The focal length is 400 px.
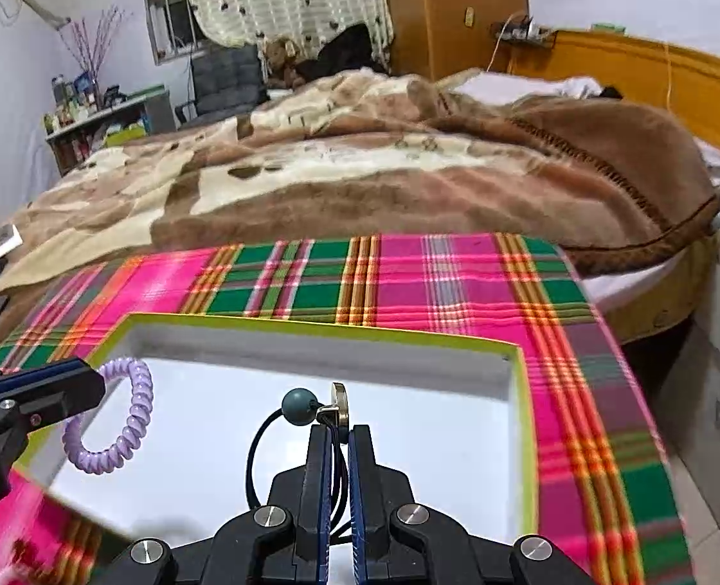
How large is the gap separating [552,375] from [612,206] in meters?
0.490

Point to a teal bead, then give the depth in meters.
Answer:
[298,407], 0.131 meters

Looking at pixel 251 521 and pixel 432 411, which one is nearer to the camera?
pixel 251 521

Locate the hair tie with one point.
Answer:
(133, 415)

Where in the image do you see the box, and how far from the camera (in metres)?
(326,328), 0.241 metres

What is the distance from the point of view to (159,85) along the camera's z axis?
7.035ft

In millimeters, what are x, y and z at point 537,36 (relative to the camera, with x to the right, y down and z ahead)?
(797, -1161, 1361)

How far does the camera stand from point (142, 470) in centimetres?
19.1

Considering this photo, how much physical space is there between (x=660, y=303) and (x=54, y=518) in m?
0.859

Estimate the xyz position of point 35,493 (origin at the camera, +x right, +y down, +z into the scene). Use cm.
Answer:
(-21.7, 12.8, 17.1)

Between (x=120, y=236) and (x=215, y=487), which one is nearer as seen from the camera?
(x=215, y=487)

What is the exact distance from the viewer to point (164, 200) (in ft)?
2.407

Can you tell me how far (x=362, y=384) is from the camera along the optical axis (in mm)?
238

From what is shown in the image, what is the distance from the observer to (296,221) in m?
0.594

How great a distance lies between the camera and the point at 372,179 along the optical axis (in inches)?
27.38

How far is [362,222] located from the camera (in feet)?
1.919

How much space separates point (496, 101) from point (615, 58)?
514 mm

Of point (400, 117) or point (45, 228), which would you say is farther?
point (400, 117)

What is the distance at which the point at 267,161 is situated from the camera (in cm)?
84.1

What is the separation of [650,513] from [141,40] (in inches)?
119.44
